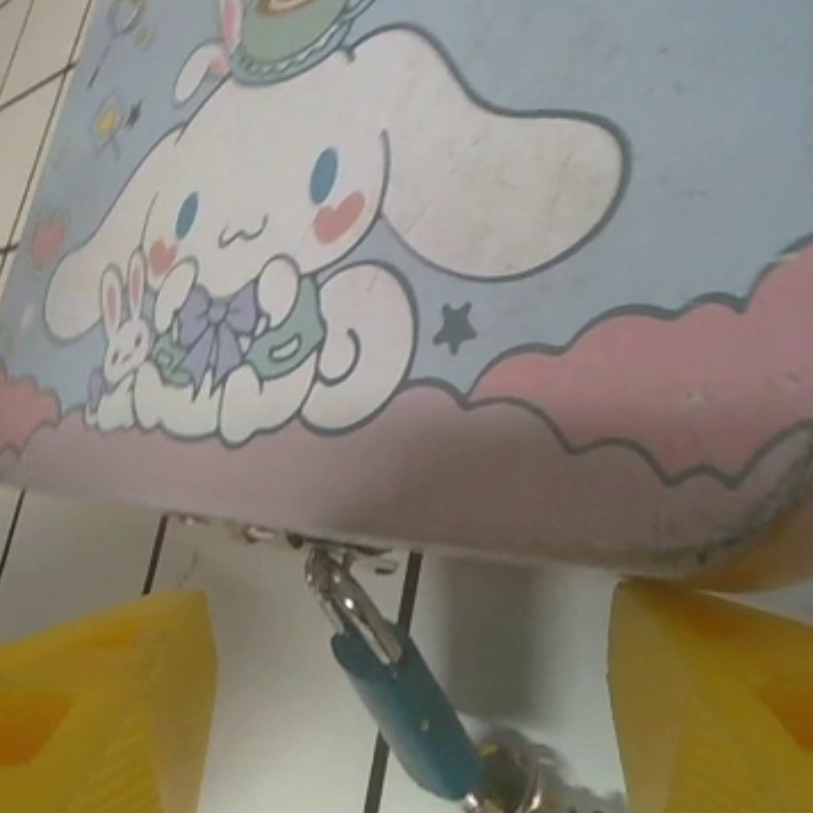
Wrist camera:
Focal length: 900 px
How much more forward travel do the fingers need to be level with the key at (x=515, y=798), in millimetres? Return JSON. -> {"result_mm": 28}
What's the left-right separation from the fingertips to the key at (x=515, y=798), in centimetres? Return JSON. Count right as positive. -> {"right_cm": 1.9}
